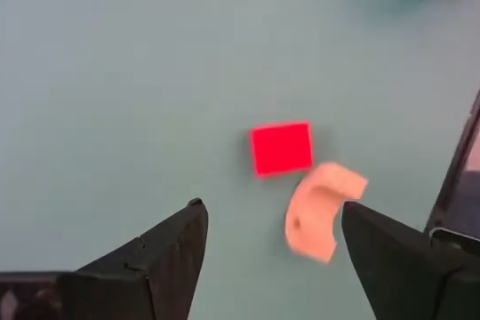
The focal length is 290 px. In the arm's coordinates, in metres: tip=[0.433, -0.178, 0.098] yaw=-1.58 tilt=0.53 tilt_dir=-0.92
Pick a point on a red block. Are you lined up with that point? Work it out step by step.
Red block: at (283, 148)
Going straight down, the gripper lands at: (214, 189)
Offset right in the image ≈ 0.037 m
Offset up in the image ≈ 0.026 m
Image right, in the arm's axes = (cos(yaw), sin(yaw)) = (cos(-1.58), sin(-1.58)) = (-0.009, -1.000)
Image up, in the arm's axes = (-sin(yaw), cos(yaw)) = (1.000, -0.009)
Move = offset right × image right + offset up × image up = 0.037 × (-0.009, -1.000) + 0.026 × (1.000, -0.009) = (0.026, -0.037) m
New position = tip + move = (0.433, -0.178) + (0.026, -0.037) = (0.459, -0.215) m
Distance to move = √(0.026² + (-0.037)²) = 0.045 m
Lined up (within 0.02 m)? 0.045 ≥ 0.02, so no
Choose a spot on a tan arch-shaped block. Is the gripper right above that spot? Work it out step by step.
Tan arch-shaped block: at (321, 209)
Going straight down, the gripper lands at: (214, 189)
Offset right in the image ≈ 0.064 m
Offset up in the image ≈ -0.013 m
Image right, in the arm's axes = (cos(yaw), sin(yaw)) = (cos(-1.58), sin(-1.58)) = (-0.009, -1.000)
Image up, in the arm's axes = (-sin(yaw), cos(yaw)) = (1.000, -0.009)
Move = offset right × image right + offset up × image up = 0.064 × (-0.009, -1.000) + (-0.013) × (1.000, -0.009) = (-0.014, -0.064) m
New position = tip + move = (0.433, -0.178) + (-0.014, -0.064) = (0.419, -0.242) m
Distance to move = √((-0.014)² + (-0.064)²) = 0.066 m
Lined up (within 0.02 m)? 0.066 ≥ 0.02, so no
